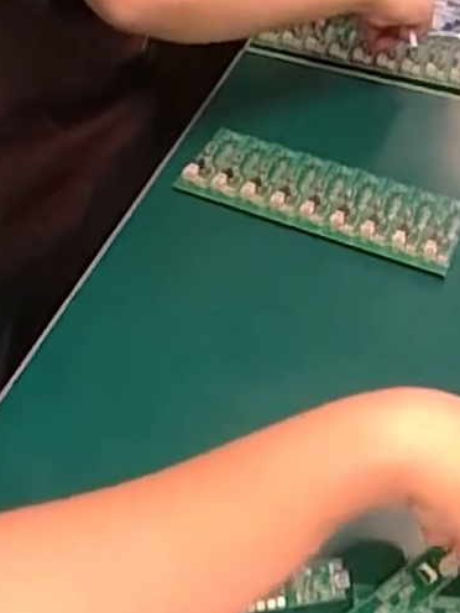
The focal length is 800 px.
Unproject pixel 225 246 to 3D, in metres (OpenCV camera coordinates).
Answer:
(-0.003, -0.044, 0.587)

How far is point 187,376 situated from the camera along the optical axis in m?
0.69

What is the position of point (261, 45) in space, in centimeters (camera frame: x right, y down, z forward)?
(2.8, -23.3, 71.3)

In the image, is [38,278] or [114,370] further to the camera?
[38,278]

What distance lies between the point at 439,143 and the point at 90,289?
318mm

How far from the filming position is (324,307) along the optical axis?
1.918 ft

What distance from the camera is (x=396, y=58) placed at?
70.7cm

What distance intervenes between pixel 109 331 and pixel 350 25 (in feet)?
1.13

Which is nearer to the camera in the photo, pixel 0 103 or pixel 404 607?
pixel 404 607

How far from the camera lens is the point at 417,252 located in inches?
20.30

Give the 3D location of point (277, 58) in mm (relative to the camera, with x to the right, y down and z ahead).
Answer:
(43, -223, 719)

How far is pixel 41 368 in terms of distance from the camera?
74.1 centimetres

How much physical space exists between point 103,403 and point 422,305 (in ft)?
1.05

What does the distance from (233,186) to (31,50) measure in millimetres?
243

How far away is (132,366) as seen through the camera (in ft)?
2.30

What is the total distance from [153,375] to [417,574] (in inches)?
14.65

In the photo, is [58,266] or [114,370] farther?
[58,266]

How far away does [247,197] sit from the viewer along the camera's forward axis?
1.806ft

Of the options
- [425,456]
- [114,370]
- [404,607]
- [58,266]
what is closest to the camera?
[425,456]

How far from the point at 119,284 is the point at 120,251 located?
34 mm

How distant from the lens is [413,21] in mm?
638

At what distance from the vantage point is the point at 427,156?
2.220 feet

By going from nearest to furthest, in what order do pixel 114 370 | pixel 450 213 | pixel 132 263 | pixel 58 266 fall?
1. pixel 450 213
2. pixel 132 263
3. pixel 114 370
4. pixel 58 266
